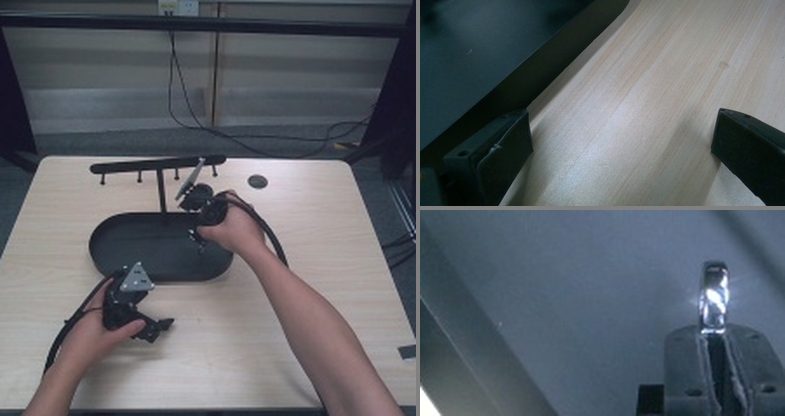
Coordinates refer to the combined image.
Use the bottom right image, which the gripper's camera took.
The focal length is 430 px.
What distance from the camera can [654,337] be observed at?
15.4 centimetres

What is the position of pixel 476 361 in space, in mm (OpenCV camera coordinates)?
(-44, 18, 164)

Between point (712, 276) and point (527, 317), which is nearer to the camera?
point (712, 276)

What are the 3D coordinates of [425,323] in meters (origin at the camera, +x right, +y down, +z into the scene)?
(-0.061, 0.004, 0.162)

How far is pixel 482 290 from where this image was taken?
164 mm

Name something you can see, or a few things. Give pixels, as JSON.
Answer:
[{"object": "shiny ring", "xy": [714, 297]}]

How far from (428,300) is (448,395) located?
37 mm

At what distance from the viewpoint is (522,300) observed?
0.529 feet

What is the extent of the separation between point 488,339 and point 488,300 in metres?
0.014

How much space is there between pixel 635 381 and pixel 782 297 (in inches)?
2.38

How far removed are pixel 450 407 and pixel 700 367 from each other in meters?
0.097

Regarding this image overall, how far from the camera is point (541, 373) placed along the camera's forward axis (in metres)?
0.159

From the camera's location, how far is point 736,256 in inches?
5.91

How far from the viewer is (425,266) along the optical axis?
0.552 feet

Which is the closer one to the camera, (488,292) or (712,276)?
(712,276)

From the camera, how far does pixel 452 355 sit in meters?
0.164

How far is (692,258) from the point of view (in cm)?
15.2
